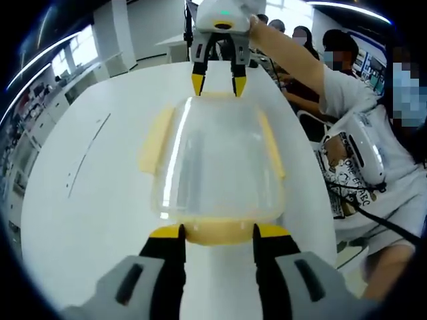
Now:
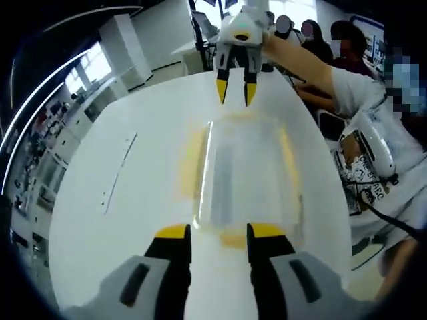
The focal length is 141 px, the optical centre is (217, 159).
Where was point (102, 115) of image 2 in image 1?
[79, 98]
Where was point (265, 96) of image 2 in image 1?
[247, 86]
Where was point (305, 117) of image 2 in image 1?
[287, 110]
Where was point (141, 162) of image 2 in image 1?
[109, 142]
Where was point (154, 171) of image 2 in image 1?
[120, 151]
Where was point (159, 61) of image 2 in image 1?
[145, 50]
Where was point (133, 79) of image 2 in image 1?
[117, 66]
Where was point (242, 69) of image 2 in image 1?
[228, 62]
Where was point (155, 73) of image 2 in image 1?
[140, 63]
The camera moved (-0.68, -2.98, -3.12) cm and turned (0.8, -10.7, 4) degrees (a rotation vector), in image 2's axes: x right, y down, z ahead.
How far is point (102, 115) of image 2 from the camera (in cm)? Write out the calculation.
Match in image 1: (79, 98)
Lens distortion: too large to triangulate
Depth by eye ≈ 71.3 cm
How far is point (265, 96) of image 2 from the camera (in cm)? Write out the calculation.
Match in image 1: (247, 86)
Lens distortion: too large to triangulate
Depth by eye ≈ 42.5 cm
